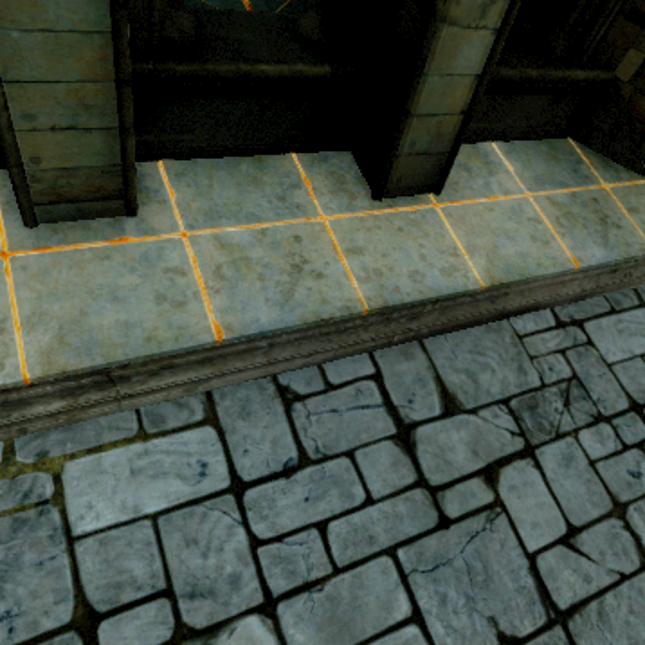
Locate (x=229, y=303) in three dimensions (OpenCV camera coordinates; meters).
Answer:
(-0.62, -0.13, 4.13)

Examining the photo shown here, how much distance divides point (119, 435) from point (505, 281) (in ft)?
10.5

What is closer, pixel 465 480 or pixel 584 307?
pixel 465 480

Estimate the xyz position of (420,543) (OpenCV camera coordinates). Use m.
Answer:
(0.67, 1.46, 3.78)

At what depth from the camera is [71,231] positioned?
418 cm

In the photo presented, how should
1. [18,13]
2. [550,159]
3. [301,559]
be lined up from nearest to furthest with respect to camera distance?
[18,13], [301,559], [550,159]

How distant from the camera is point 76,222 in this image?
4.23 m

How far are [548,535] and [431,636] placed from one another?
45.1 inches

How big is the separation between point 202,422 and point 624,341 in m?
3.89

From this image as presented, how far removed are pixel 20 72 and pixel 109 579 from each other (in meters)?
2.76

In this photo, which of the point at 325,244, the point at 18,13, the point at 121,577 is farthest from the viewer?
the point at 325,244

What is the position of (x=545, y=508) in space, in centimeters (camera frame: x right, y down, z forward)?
(165, 137, 409)

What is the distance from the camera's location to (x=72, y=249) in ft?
13.5

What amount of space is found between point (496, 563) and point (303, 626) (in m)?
1.35

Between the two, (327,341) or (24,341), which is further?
(327,341)

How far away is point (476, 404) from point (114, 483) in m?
2.62

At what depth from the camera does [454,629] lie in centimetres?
352

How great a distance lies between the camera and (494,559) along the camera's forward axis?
12.5ft

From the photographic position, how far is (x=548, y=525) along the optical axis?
4027 millimetres

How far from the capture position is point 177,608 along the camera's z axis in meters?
3.32

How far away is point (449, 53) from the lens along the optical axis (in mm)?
4105

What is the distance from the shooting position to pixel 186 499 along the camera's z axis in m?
3.64

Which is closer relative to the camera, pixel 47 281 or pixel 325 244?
pixel 47 281
